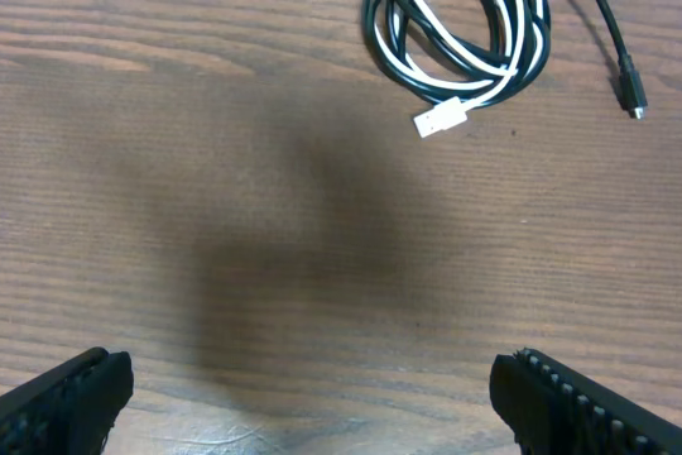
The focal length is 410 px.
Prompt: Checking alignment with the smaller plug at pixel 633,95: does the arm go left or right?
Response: Right

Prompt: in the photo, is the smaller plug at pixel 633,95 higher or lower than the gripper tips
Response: Higher

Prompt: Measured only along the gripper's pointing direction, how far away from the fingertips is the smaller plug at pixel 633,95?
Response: 6.6 inches

